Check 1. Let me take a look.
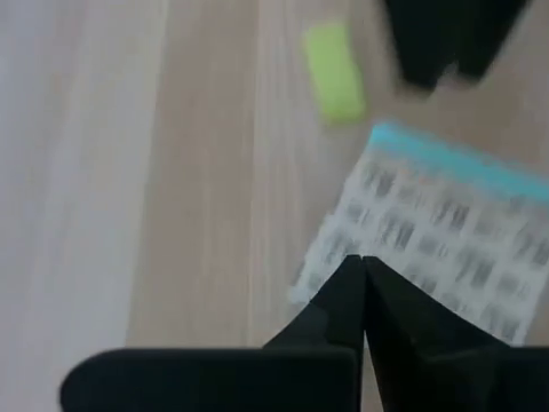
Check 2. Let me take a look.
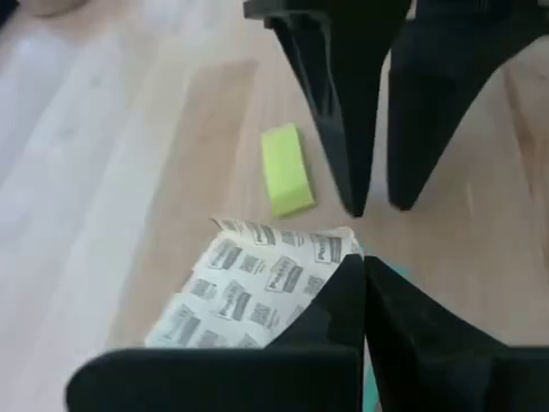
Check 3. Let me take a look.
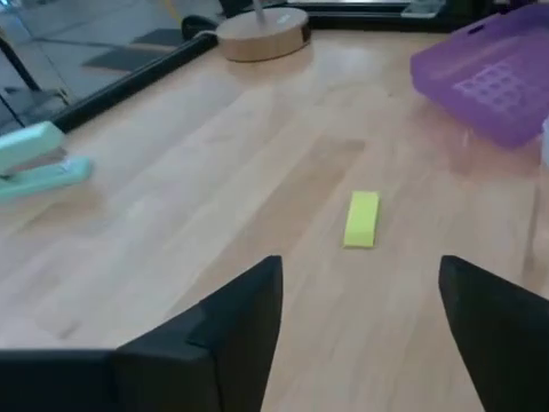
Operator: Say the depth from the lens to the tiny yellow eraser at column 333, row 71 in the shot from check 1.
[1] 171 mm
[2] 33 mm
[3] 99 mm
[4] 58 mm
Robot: 1
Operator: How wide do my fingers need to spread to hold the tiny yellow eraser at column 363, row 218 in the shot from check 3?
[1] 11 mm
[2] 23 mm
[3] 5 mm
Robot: 2
